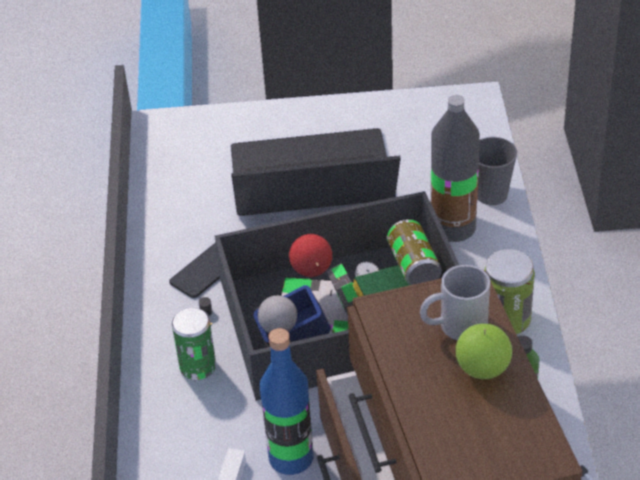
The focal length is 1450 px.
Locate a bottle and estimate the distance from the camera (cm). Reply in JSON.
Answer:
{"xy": [286, 410], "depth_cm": 226.1}

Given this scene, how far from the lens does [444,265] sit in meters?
2.617

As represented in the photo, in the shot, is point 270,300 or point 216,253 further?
point 216,253

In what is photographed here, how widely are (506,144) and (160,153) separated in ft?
2.339

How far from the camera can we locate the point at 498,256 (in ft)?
8.267

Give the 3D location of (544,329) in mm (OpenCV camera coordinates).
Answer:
(401, 160, 2580)

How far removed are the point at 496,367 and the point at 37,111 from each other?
101.99 inches

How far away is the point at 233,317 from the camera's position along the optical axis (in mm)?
2581

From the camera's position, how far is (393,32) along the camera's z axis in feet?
15.014

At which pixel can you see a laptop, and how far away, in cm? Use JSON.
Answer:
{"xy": [312, 178], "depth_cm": 269.2}

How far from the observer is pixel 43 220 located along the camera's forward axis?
4029mm

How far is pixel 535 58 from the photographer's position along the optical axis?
4447mm

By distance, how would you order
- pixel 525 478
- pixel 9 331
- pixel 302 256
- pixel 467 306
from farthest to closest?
pixel 9 331, pixel 302 256, pixel 467 306, pixel 525 478

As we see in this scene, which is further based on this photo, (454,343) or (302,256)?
(302,256)

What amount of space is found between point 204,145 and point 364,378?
886 mm

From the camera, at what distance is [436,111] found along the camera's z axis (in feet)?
9.936

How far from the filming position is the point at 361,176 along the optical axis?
271.0cm

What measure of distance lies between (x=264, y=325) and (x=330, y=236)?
29.7cm

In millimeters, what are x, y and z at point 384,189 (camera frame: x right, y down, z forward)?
(124, -97, 2785)
